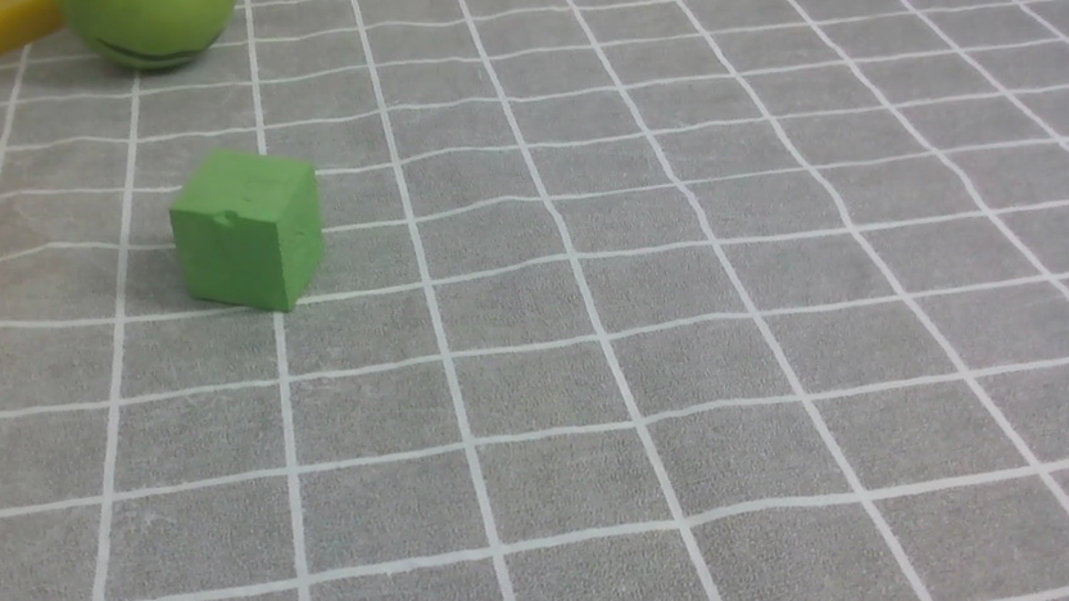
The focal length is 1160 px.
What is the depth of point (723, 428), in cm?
31.8
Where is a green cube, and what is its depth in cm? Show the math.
Location: (248, 202)
Endpoints: (170, 219), (320, 240)
Size in pixels = sqrt((320 - 170)**2 + (240 - 219)**2) = 151 px
True size ~ 4.7 cm
Depth = focal length * true size / size in pixels = 1160 * 4.7 / 151 = 36.1 cm
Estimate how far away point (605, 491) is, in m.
0.303
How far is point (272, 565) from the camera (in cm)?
29.0
